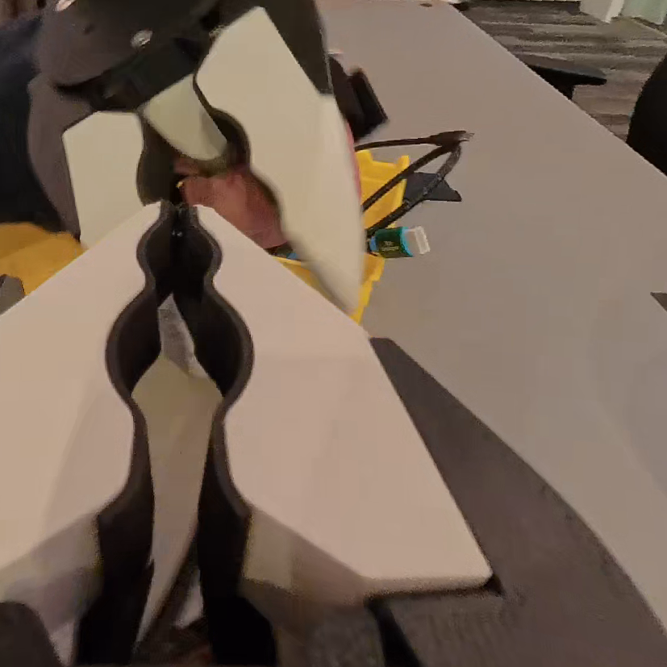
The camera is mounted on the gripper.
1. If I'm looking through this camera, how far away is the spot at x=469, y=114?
That's 102.0 cm.
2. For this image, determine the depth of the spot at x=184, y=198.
Its depth is about 21.5 cm.
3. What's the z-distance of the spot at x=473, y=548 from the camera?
Approximately 7.5 cm.
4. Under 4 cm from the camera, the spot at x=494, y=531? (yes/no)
no
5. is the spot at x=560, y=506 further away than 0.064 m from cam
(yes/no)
yes
